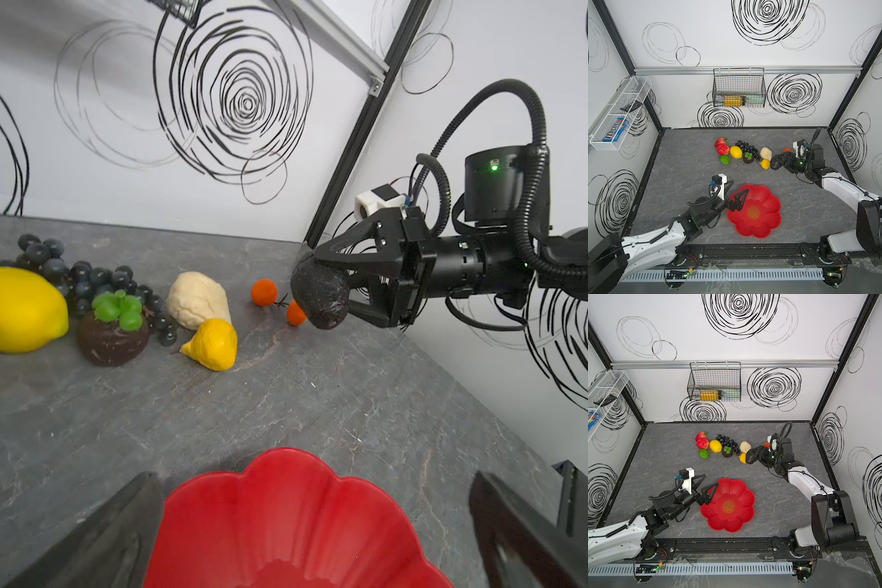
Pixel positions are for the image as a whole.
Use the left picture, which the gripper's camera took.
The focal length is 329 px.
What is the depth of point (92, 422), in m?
0.283
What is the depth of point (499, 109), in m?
0.643
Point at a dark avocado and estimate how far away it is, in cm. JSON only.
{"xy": [320, 300], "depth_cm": 28.9}
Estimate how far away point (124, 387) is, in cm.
32.3
